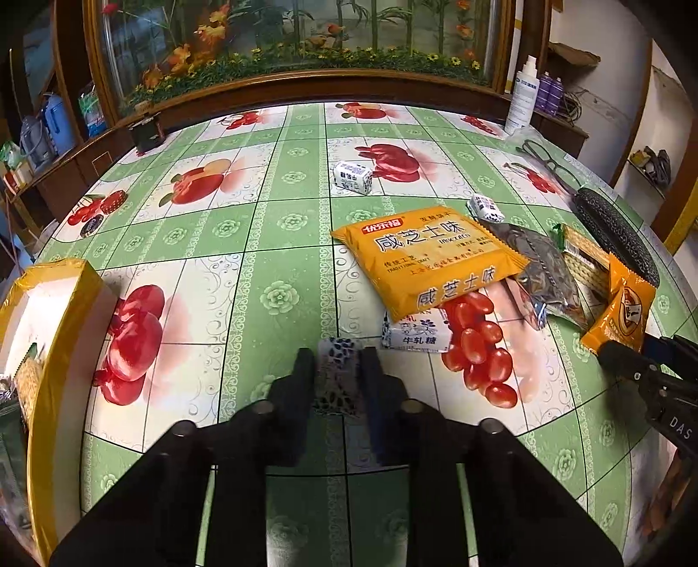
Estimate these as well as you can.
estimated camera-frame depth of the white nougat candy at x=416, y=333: 11.9 centimeters
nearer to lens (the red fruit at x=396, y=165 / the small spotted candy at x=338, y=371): the small spotted candy
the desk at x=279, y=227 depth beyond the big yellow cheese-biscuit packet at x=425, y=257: 5.6 centimeters
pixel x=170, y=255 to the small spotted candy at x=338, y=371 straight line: 15.5 centimeters
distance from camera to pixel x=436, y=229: 15.4 centimeters
